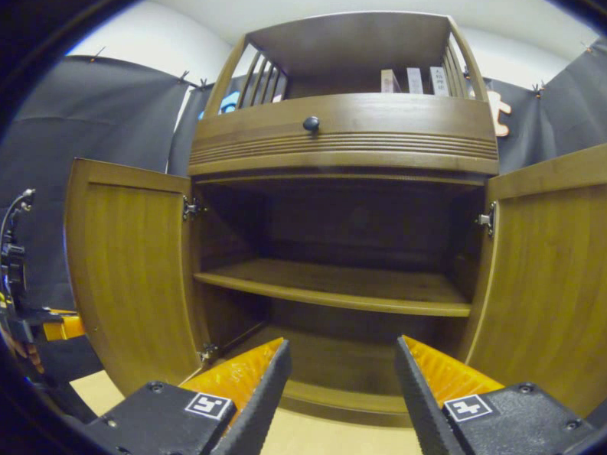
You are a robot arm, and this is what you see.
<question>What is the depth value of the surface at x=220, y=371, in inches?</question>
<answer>~3.9 in</answer>
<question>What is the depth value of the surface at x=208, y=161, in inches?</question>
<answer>~17.8 in</answer>
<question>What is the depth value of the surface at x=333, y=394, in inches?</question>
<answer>~18.9 in</answer>
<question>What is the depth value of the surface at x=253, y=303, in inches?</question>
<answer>~28.9 in</answer>
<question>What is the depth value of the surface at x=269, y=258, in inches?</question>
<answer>~28.6 in</answer>
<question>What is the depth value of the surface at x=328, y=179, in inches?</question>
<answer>~16.1 in</answer>
